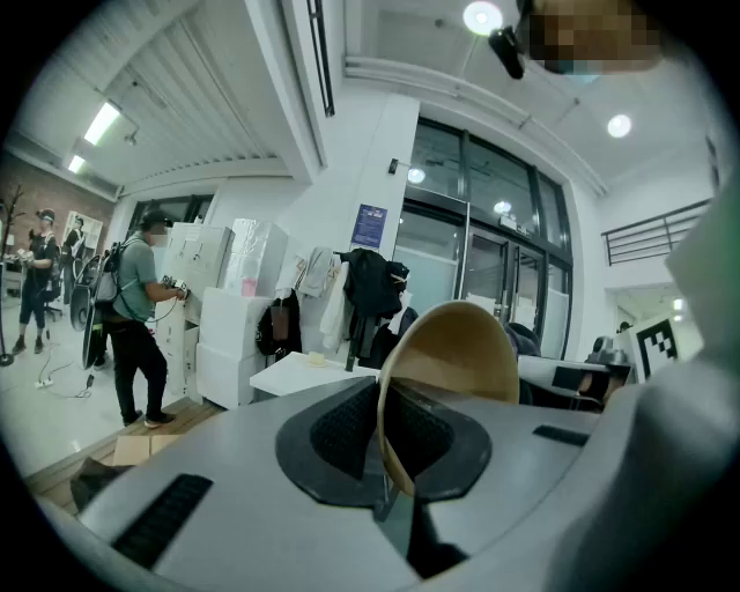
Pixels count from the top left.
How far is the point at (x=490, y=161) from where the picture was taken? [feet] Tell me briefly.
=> Approximately 7.8 ft.
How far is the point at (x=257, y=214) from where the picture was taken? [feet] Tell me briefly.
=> Approximately 5.4 ft.
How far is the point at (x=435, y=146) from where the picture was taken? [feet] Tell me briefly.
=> Approximately 7.6 ft.
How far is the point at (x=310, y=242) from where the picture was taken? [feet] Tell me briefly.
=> Approximately 5.5 ft.
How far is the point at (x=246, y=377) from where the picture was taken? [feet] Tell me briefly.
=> Approximately 3.9 ft.
